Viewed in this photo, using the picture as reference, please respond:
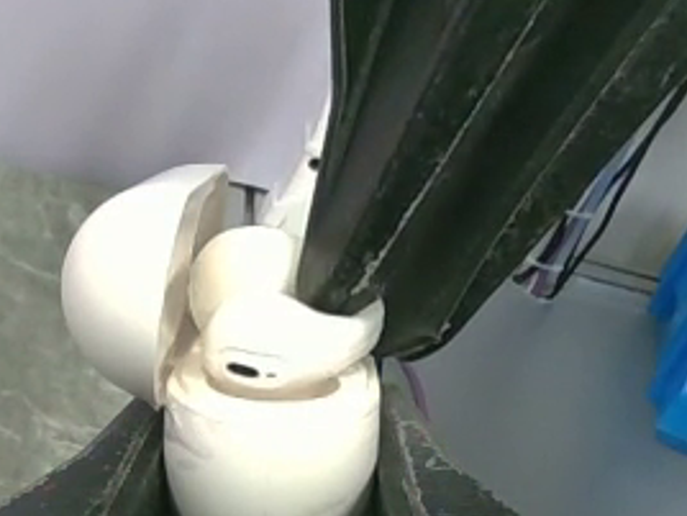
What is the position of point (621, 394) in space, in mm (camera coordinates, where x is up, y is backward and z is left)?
(-104, -768, -212)

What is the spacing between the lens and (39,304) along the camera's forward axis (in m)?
0.634

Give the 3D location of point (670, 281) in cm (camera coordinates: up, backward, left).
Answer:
(-2.0, -85.3, -27.6)

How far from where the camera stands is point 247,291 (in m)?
0.113

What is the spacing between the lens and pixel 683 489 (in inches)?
27.38

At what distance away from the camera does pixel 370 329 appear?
0.378ft

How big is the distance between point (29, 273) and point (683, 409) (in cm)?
45.7

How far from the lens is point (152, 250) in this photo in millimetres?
105

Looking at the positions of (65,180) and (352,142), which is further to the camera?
(65,180)

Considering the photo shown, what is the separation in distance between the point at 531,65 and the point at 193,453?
2.13 inches

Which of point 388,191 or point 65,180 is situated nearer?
point 388,191

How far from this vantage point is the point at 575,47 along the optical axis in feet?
0.349

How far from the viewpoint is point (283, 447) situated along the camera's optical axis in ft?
0.330

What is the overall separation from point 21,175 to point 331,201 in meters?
0.678

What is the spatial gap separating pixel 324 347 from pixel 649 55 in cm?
4.5

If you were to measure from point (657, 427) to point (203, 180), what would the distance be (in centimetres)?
66.1

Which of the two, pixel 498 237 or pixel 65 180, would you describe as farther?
pixel 65 180

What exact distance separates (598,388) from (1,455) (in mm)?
443

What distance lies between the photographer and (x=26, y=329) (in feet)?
2.000

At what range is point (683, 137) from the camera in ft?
2.804

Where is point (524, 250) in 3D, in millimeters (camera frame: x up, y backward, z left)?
(1, -114, -20)
